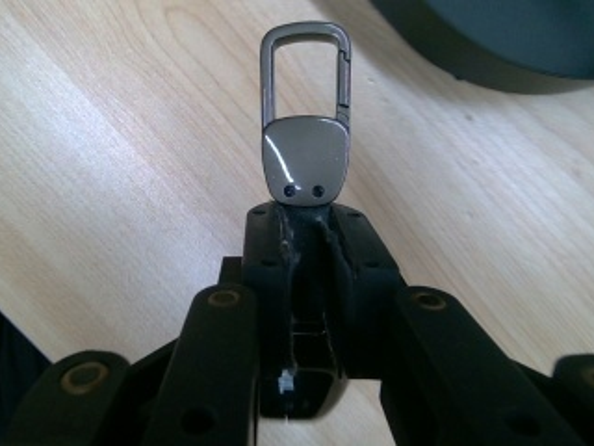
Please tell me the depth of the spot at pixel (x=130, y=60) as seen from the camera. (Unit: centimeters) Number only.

15.1

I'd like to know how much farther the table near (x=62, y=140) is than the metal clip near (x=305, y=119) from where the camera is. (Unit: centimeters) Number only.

7.8

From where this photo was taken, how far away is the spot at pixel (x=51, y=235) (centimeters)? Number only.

15.9

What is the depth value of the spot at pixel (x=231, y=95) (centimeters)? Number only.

15.4

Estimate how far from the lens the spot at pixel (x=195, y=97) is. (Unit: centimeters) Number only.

15.4

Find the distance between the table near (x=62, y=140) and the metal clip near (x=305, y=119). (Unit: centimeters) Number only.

12.4

